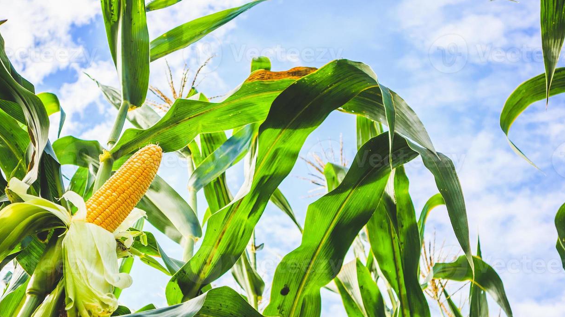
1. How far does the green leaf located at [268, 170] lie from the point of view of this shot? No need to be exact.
83 cm
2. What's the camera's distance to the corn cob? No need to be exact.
65 cm
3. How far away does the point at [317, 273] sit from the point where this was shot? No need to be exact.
87 cm
